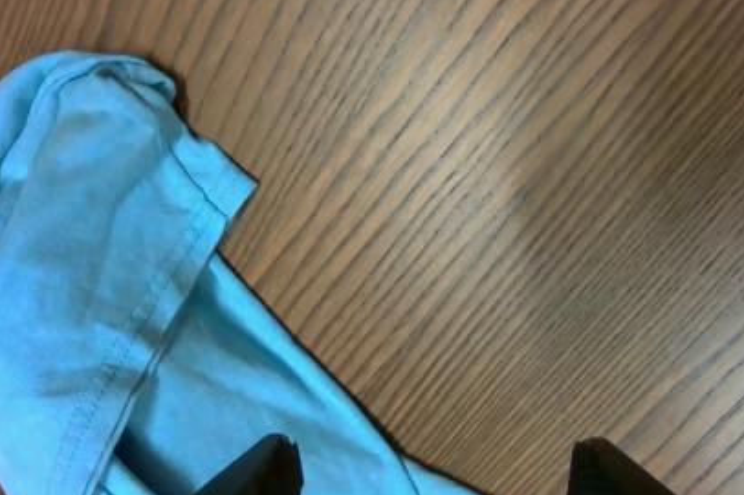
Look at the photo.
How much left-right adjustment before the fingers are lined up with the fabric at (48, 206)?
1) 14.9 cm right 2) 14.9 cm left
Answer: 2)
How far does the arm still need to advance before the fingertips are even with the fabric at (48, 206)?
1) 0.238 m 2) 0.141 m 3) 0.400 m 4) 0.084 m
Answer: 2)
